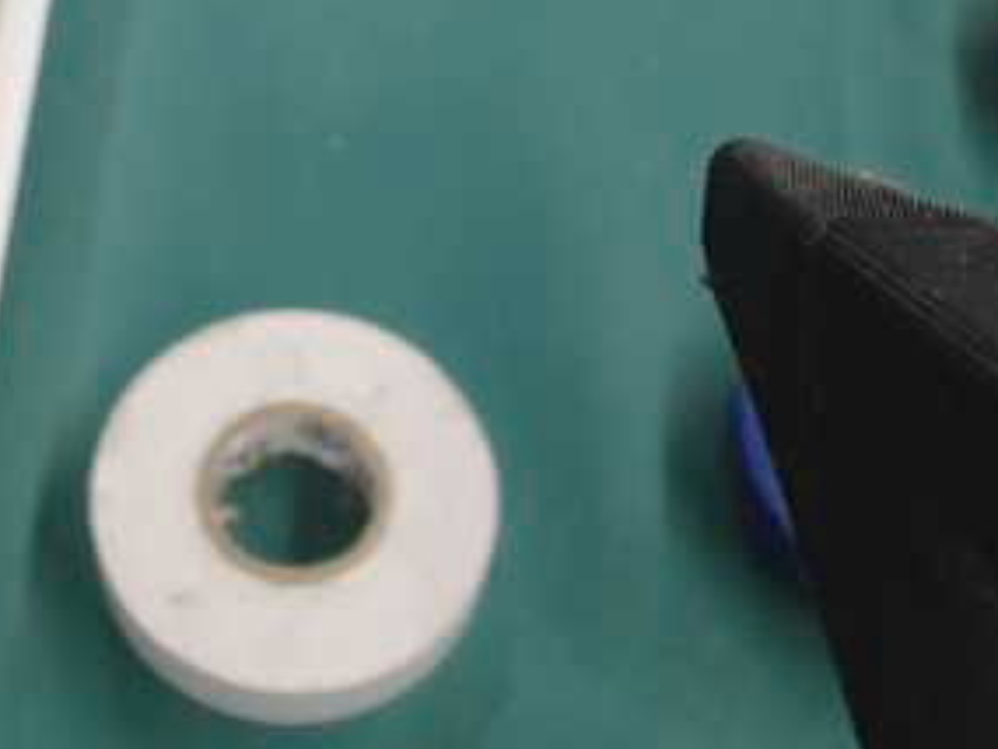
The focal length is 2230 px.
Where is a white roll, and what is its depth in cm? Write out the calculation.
Position in the image: (271, 642)
Edge pixels: (295, 313), (295, 722)
Apparent span = 722 - 313 = 409 px
Physical span ≈ 7.8 cm
Distance = focal length * physical span / apparent span = 2230 * 7.8 / 409 = 42.5 cm
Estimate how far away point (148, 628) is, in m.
0.400
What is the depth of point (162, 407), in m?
0.422
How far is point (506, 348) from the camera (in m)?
0.452
